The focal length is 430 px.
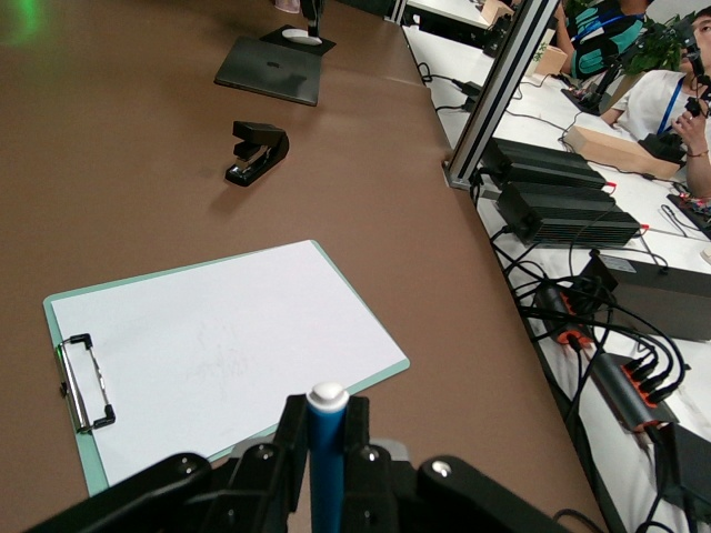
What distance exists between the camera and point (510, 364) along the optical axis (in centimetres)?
51.9

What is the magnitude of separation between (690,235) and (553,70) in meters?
1.094

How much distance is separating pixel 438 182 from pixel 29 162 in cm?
63.3

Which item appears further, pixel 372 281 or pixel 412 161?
pixel 412 161

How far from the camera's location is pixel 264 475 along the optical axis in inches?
4.29

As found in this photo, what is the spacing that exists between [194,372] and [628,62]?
2.048 metres

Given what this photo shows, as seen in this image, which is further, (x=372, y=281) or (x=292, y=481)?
(x=372, y=281)

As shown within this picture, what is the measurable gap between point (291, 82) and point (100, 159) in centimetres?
48.8

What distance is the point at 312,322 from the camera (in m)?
0.482

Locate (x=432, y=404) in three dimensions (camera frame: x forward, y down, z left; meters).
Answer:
(0.447, 0.142, -0.078)

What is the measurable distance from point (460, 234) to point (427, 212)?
0.222 ft

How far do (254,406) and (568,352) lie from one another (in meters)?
0.418

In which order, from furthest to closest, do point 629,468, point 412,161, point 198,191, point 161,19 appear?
1. point 161,19
2. point 412,161
3. point 198,191
4. point 629,468

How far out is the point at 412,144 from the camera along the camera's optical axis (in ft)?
2.959

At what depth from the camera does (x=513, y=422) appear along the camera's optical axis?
45.8cm

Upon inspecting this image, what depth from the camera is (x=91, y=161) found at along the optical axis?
23.01 inches

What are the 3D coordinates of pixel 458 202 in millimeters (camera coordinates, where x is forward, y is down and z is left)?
(778, -119, -181)

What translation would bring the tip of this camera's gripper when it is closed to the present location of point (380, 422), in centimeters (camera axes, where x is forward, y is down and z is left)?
(25.2, 9.0, -3.2)

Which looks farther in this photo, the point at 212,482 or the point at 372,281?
the point at 372,281

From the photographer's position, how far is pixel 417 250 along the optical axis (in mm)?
635

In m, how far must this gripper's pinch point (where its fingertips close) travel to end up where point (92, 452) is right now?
0.268

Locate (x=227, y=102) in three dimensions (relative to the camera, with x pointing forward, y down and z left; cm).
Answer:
(82.1, -31.8, 25.1)

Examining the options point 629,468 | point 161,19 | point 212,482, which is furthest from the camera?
point 161,19

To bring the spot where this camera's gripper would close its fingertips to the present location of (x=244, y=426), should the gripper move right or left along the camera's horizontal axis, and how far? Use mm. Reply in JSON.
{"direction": "left", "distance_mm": 88}

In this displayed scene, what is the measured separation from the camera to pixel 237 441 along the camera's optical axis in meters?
0.364

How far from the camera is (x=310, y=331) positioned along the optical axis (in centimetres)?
47.2

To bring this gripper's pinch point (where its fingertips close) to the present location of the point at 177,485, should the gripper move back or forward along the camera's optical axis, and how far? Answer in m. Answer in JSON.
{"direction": "back", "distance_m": 0.061}
